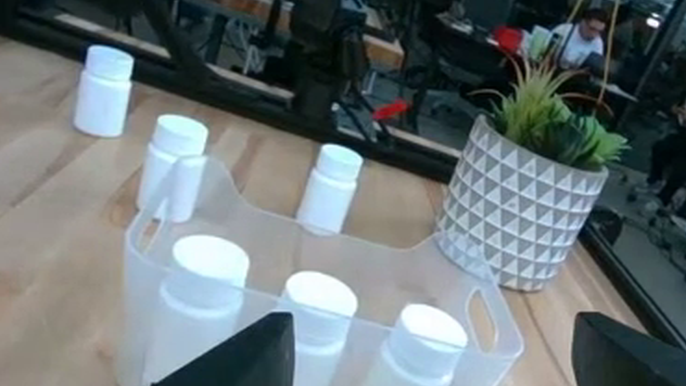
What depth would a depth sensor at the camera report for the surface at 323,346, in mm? 277 mm
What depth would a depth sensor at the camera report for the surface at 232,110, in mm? 741 mm
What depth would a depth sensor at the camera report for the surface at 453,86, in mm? 3520 mm
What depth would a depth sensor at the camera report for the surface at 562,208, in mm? 511 mm
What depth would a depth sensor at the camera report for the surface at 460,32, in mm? 3459 mm
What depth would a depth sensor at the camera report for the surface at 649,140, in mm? 4120 mm
